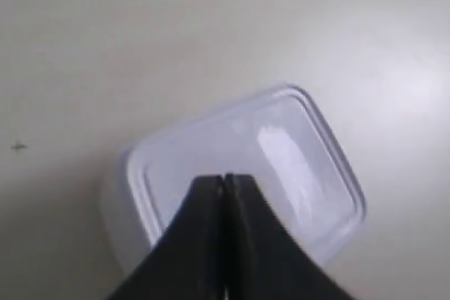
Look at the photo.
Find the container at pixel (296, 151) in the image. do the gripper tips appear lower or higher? Lower.
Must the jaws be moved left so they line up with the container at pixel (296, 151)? Nope.
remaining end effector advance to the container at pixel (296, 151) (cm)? 26.2
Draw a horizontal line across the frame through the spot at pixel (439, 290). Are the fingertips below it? Nope.
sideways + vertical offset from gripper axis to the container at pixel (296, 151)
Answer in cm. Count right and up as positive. (5.8, -12.9)
